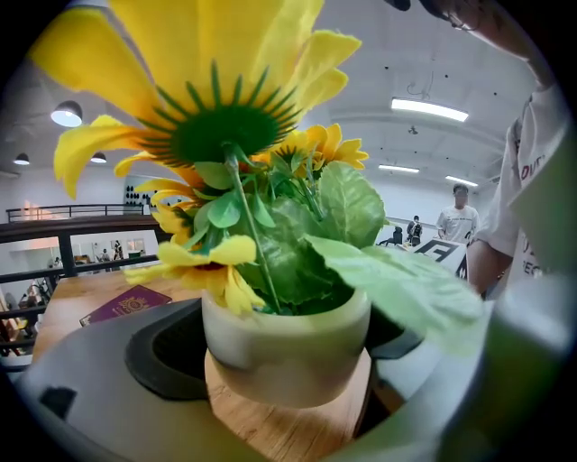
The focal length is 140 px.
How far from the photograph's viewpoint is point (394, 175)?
13.273 feet

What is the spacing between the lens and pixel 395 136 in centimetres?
254.2

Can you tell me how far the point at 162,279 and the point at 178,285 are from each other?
3.54 inches

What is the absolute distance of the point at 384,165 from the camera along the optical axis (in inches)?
140.38

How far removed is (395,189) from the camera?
4127 mm

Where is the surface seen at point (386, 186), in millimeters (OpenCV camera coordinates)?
(3738, -1689, 4275)

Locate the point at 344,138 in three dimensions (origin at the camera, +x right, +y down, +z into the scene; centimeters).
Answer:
(165.1, -261.4, 321.4)

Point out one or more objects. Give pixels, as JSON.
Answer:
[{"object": "pot", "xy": [287, 347]}]

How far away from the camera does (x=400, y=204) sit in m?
4.13

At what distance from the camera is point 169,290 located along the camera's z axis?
1.231 ft

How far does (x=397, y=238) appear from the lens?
363.7 centimetres

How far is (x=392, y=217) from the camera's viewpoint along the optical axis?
4367 millimetres
